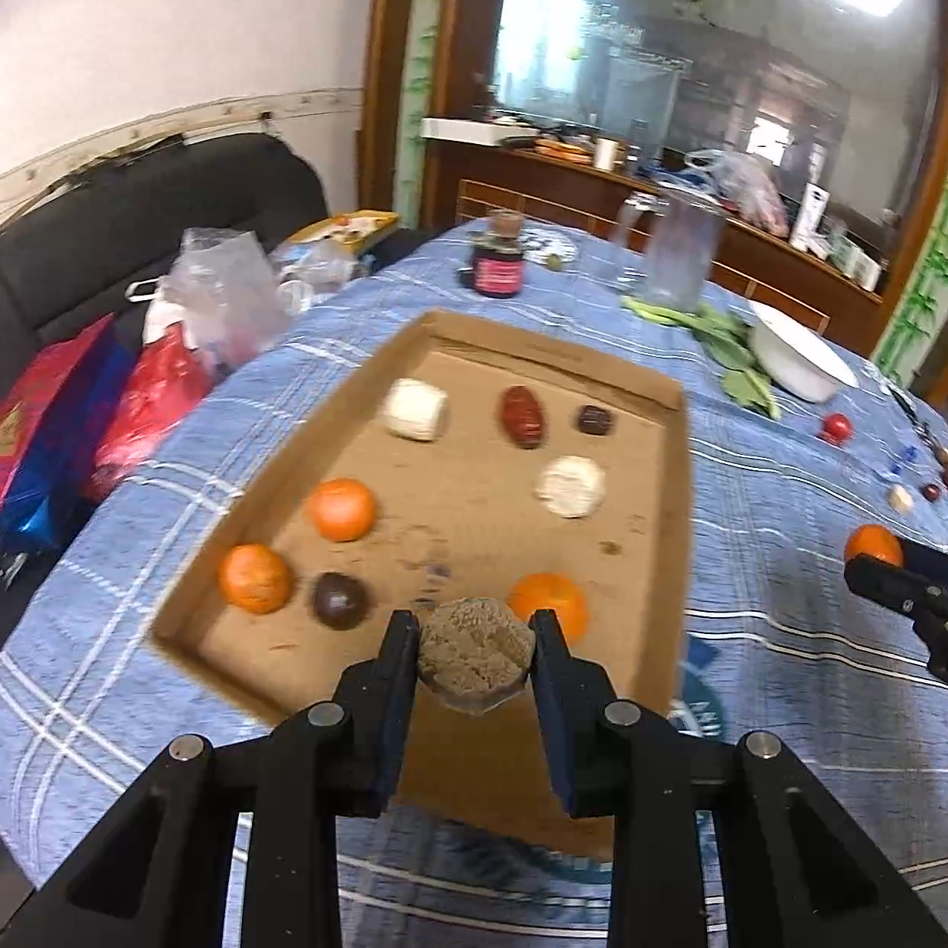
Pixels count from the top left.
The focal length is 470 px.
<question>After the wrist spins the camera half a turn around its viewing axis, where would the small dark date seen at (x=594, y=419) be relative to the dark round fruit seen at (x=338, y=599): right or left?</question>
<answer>Left</answer>
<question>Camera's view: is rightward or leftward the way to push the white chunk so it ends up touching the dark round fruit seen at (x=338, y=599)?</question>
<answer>Leftward</answer>
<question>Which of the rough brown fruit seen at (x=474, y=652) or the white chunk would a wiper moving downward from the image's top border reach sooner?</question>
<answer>The white chunk</answer>
